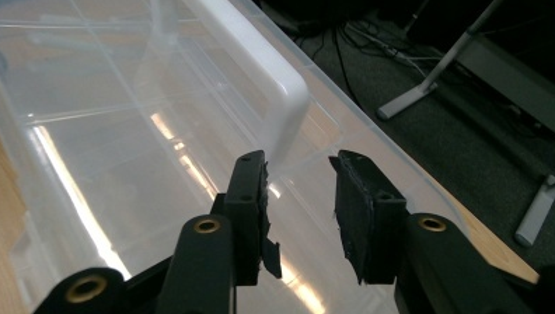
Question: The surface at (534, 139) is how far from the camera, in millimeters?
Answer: About 1657 millimeters from the camera.

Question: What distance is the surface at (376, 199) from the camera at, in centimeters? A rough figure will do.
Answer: Maybe 7 centimeters.

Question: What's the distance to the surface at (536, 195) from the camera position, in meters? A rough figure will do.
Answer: That's 1.40 meters.

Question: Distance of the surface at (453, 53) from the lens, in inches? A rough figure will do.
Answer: The camera is 55 inches from the surface at (453, 53).

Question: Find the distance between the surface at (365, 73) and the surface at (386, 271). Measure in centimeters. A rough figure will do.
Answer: 167 centimeters

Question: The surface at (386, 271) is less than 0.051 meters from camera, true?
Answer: No.

